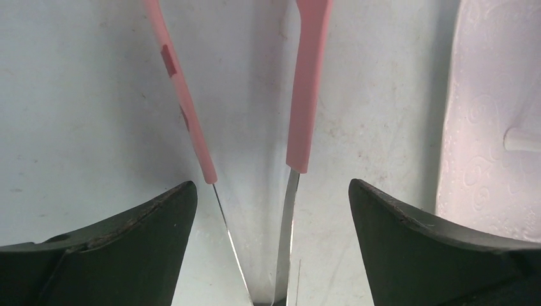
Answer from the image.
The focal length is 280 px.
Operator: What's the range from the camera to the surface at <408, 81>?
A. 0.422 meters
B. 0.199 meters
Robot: B
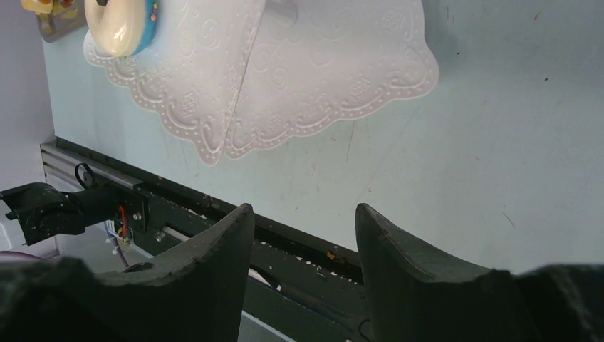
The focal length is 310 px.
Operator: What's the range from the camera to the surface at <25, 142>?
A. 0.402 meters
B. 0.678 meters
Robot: B
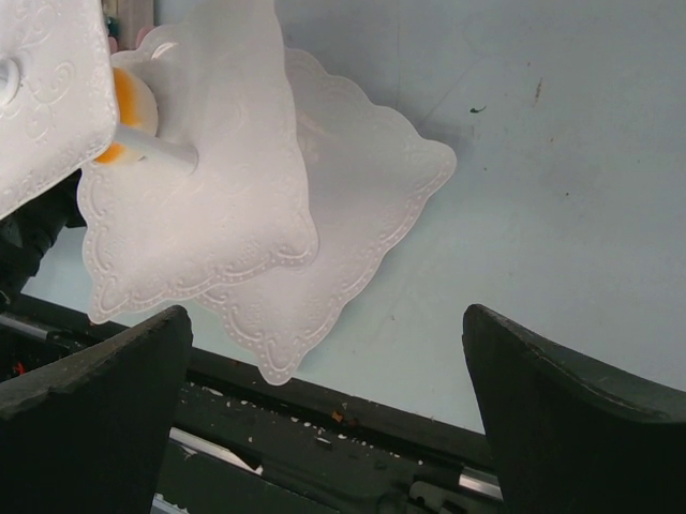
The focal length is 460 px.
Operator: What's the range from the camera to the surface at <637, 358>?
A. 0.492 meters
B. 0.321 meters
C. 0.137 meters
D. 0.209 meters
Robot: B
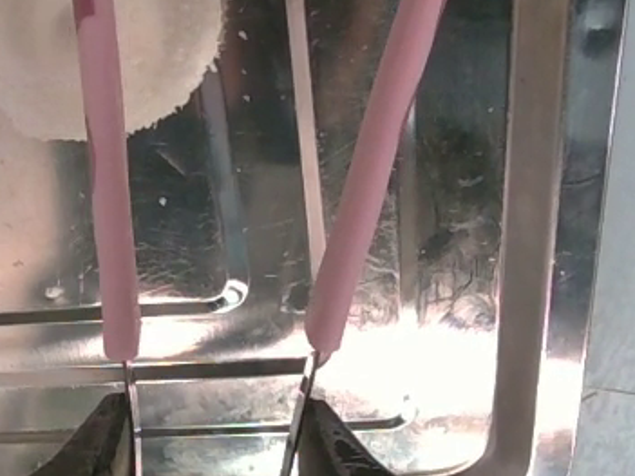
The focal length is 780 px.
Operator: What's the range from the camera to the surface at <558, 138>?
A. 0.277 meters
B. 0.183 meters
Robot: B
